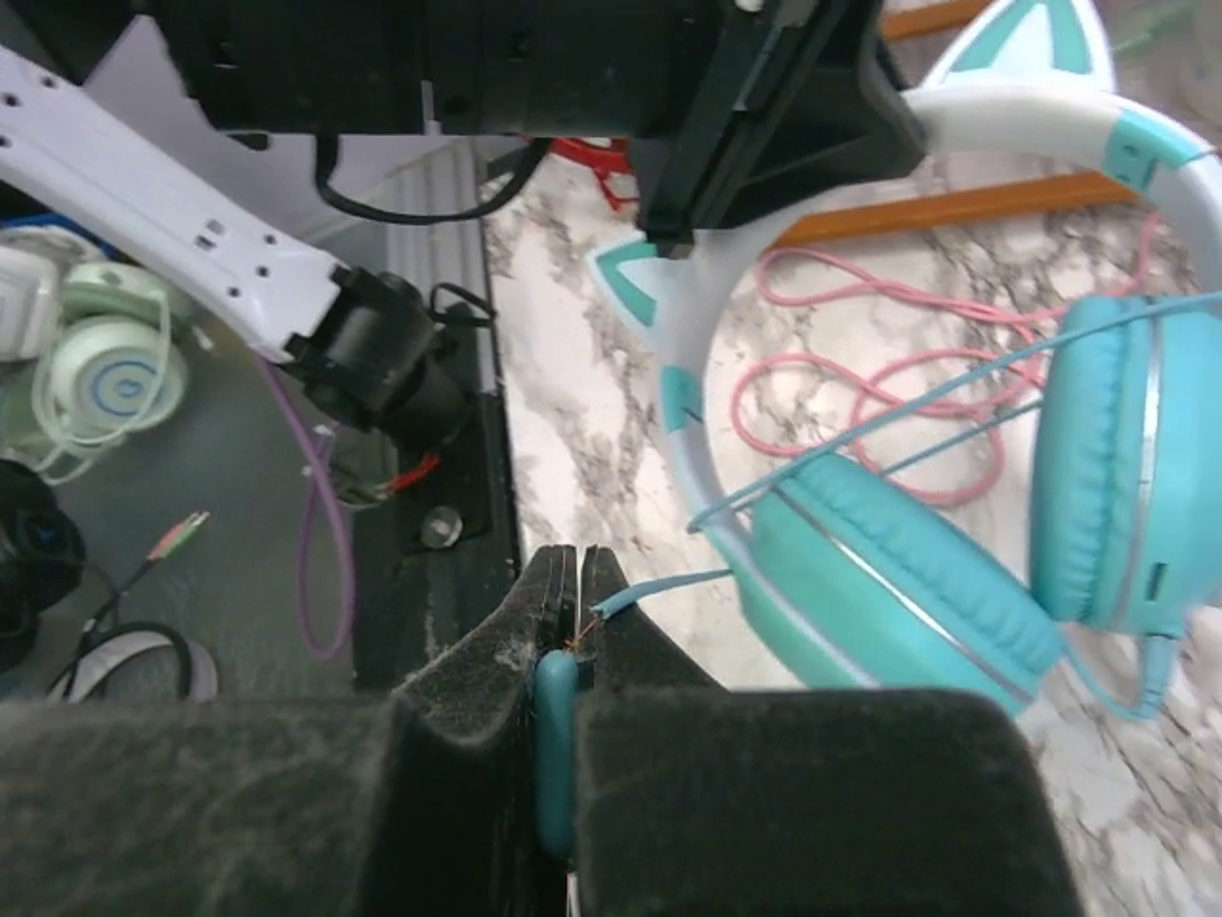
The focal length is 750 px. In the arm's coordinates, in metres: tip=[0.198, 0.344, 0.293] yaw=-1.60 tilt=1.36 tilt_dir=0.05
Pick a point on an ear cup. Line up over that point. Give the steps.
Ear cup: pixel (913, 562)
Going straight down, the gripper lands at: (791, 735)
Offset right in the picture ≈ 0.063 m
Offset up in the picture ≈ 0.013 m
Picture right, in the arm's axes = (cos(yaw), sin(yaw)) = (cos(-1.60), sin(-1.60)) = (-0.029, -1.000)
Picture up, in the arm's axes = (-sin(yaw), cos(yaw)) = (1.000, -0.029)
Move = offset right * picture right + offset up * picture up = 0.063 * (-0.029, -1.000) + 0.013 * (1.000, -0.029) = (0.011, -0.063) m
New position = tip + move = (0.198, 0.344) + (0.011, -0.063) = (0.209, 0.281) m
Length of the move = sqrt(0.011^2 + (-0.063)^2) = 0.064 m
Already lined up (within 0.02 m)? 0.064 >= 0.02, so no
